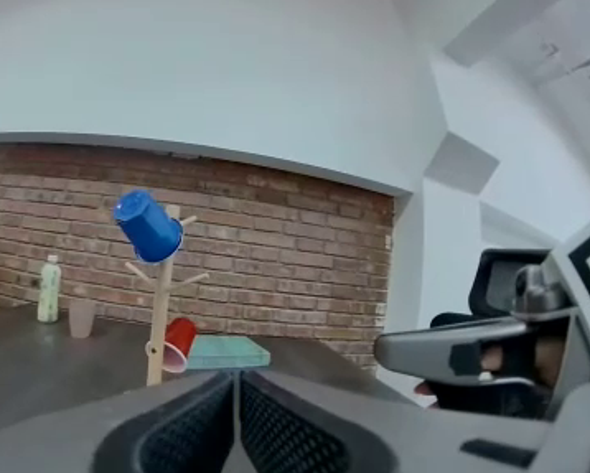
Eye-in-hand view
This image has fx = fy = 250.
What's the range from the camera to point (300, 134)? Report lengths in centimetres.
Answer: 92.5 cm.
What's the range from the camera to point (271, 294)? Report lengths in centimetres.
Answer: 95.4 cm.
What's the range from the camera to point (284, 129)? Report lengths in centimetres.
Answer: 90.4 cm.
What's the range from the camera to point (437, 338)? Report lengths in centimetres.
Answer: 15.0 cm.
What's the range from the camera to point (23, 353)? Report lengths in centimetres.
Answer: 30.0 cm.
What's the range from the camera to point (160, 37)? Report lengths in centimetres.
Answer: 77.8 cm.
